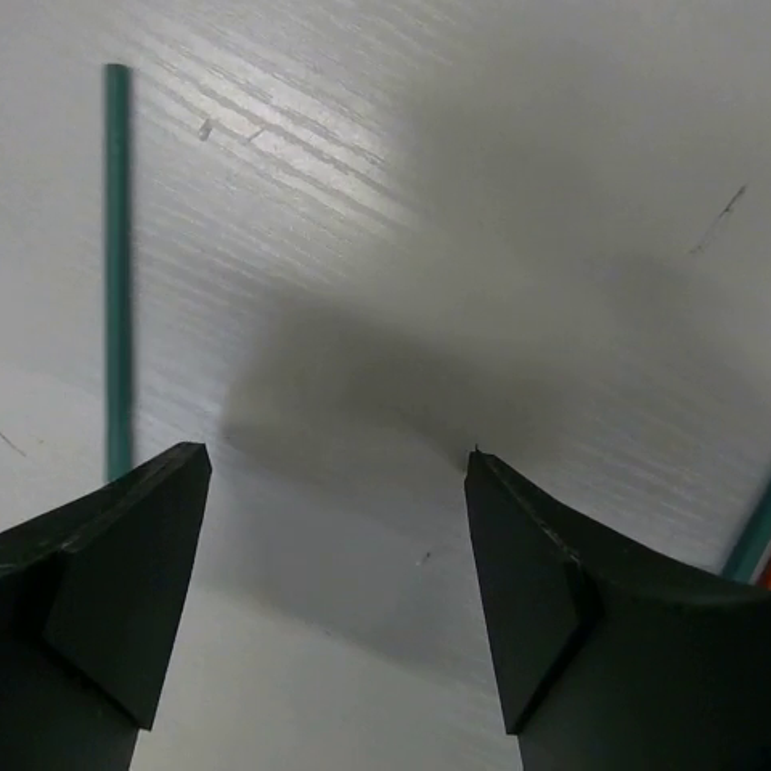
Q1. Which of the gripper's sides, right or left, faces the dark teal plastic stick located at (118,76) from the wrist camera's view?
A1. left

Q2. Stitching this image onto the left end of a panorama, would the dark teal plastic stick located at (118,76) sit nearer the stitch line than the far edge?
A2. no

